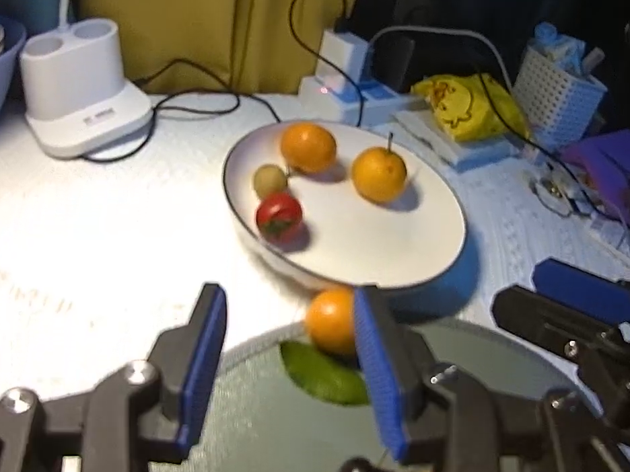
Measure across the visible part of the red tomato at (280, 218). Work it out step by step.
Real size ~ 2.9 cm
Opposite edges: (263, 201), (296, 234)
Size in the image = sqrt((296 - 263)**2 + (234 - 201)**2) = 47 px
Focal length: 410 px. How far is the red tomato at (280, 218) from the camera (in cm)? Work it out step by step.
Distance = focal length * real size / size in the image = 410 * 2.9 / 47 = 25.3 cm
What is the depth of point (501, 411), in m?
0.068
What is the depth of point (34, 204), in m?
0.246
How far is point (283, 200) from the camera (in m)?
0.258
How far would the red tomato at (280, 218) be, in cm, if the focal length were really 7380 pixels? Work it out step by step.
Distance = focal length * real size / size in the image = 7380 * 2.9 / 47 = 455.4 cm
